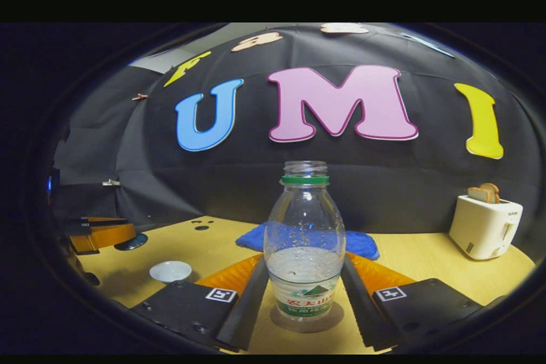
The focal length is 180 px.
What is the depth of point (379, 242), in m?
0.491
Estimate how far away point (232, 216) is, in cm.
68.6
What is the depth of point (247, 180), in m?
0.613
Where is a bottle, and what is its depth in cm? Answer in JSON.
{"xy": [304, 228], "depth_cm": 11.9}
